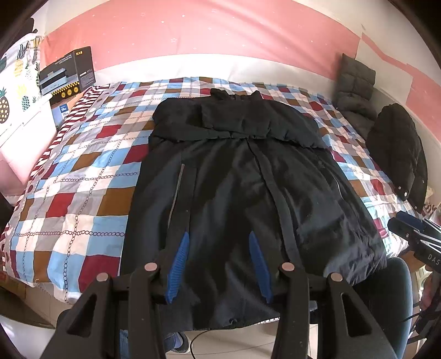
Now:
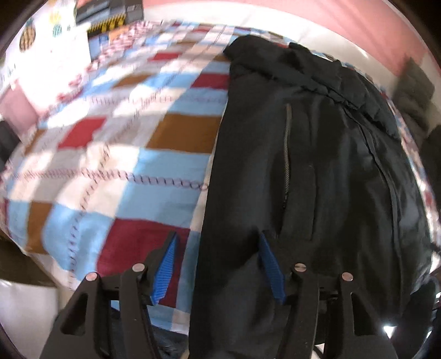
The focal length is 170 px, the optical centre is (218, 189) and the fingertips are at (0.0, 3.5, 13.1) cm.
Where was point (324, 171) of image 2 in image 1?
[199, 211]
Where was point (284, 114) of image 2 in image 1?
[177, 175]
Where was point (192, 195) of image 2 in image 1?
[121, 239]
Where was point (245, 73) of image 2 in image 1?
[159, 143]
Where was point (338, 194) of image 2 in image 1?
[212, 226]
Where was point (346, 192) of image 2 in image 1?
[222, 223]
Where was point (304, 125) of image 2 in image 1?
[191, 179]
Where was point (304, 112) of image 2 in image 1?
[194, 167]
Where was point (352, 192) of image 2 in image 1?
[226, 220]
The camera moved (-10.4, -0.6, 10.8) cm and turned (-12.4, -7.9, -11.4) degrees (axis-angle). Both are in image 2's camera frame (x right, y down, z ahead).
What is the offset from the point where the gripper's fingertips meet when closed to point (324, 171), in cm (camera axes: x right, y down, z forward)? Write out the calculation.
In image 1: (199, 211)
Lens distortion: too large to triangulate
Depth by eye ≈ 15.1 cm
Right of the camera ≈ 11.0 cm
Down from the camera ≈ -1.9 cm
From the fingertips = (right, down, depth) - fingertips = (11.0, -1.9, 15.1) - (0.0, 3.5, 13.1) = (11.0, -5.4, 2.0) cm
Would the fingertips close on that exact spot? no
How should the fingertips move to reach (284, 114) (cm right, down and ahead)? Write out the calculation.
In image 1: (177, 175)
Lens distortion: too large to triangulate
Depth by eye ≈ 18.7 cm
Right of the camera ≈ 8.2 cm
Down from the camera ≈ -9.4 cm
From the fingertips = (right, down, depth) - fingertips = (8.2, -9.4, 18.7) - (0.0, 3.5, 13.1) = (8.2, -12.9, 5.6) cm
Would the fingertips close on that exact spot? no
